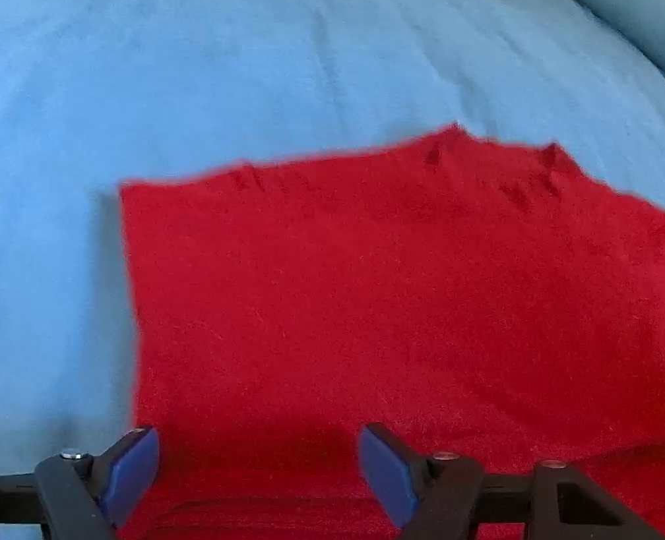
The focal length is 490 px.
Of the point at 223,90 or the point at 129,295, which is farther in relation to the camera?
the point at 223,90

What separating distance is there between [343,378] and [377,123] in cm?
19.8

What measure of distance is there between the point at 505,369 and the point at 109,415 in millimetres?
157

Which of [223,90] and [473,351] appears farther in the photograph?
[223,90]

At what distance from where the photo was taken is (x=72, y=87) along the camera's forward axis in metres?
0.307

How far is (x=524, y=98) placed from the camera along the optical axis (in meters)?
0.400

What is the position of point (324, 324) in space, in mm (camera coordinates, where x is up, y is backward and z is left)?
(-22, -193, 3)

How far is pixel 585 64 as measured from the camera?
521 mm

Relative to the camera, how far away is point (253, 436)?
0.158 meters

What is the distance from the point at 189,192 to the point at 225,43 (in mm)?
211

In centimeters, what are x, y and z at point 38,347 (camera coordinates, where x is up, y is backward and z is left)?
(-2.9, -17.0, 11.8)

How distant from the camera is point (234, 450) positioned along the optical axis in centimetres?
15.5

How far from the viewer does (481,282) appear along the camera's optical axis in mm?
221

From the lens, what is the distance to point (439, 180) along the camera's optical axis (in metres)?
0.274

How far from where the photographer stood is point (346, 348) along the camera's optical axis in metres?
0.187

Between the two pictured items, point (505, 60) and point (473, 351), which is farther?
point (505, 60)

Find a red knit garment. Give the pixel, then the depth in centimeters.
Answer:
(395,287), 21.2 centimeters

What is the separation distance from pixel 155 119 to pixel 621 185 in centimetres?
34.5

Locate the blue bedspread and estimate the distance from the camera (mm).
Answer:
(64, 96), 296 mm
